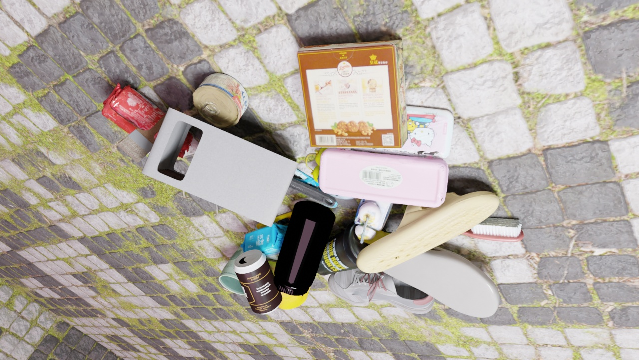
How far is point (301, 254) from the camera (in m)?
0.89
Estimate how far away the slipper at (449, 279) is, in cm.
91.1
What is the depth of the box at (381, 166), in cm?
70.9
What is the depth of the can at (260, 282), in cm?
98.0
